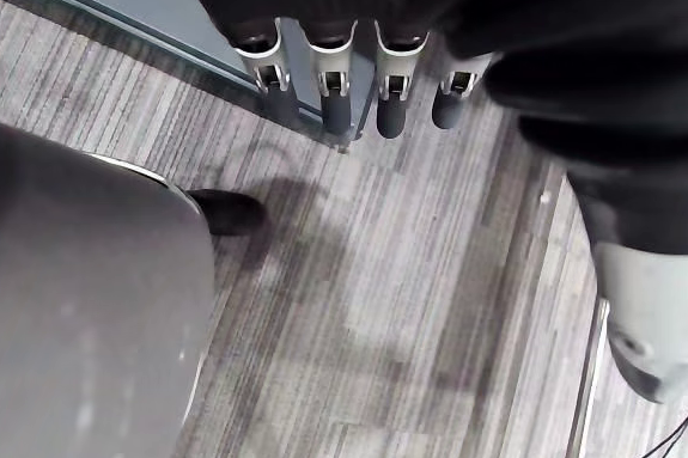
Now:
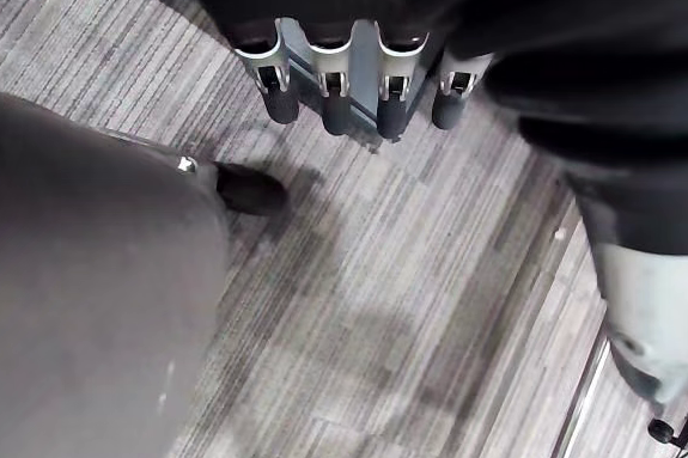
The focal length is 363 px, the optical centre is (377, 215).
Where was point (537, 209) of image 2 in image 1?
[518, 177]
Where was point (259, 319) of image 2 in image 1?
[259, 337]
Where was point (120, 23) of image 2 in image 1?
[65, 73]
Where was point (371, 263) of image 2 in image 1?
[361, 261]
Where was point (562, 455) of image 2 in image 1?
[584, 413]
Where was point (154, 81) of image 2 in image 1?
[110, 124]
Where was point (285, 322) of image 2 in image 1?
[286, 334]
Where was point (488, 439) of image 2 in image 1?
[512, 411]
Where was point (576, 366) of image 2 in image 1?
[585, 324]
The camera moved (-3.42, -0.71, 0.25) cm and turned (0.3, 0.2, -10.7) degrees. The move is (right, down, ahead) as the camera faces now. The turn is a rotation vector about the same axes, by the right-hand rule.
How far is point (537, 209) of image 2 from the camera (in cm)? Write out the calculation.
Match in image 1: (518, 177)
Lens distortion: small
With the camera's turn undone = (518, 177) rotated by (-0.3, -0.2, 10.7) degrees = (521, 206)
Parallax in x = 521 - 537 = -16 px
Pixels from centre = 521 - 377 = 144 px
Depth = (focal length * move right - pixels from centre * move ahead) / parallax = (363 * (-3.42) - 144 * 0.25) / (-16) = (-1241.46 - 36) / (-16) = -1277.46 / (-16) = 79.8 cm
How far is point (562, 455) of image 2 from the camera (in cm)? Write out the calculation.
Match in image 1: (584, 413)
Lens distortion: small
With the camera's turn undone = (584, 413) rotated by (-0.3, -0.2, 10.7) degrees = (542, 450)
Parallax in x = 542 - 562 = -20 px
Pixels from centre = 542 - 377 = 165 px
Depth = (focal length * move right - pixels from centre * move ahead) / parallax = (363 * (-3.42) - 165 * 0.25) / (-20) = (-1241.46 - 41.25) / (-20) = -1282.71 / (-20) = 64.1 cm
